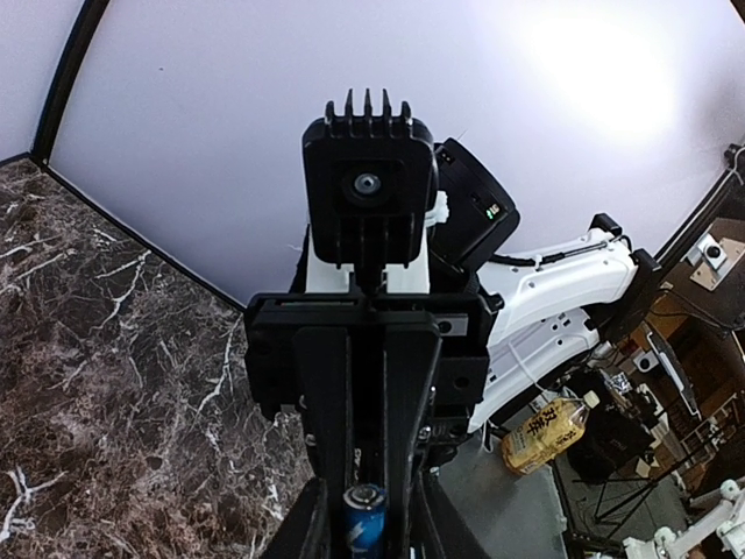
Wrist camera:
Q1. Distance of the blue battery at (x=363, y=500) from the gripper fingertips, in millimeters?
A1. about 7 millimeters

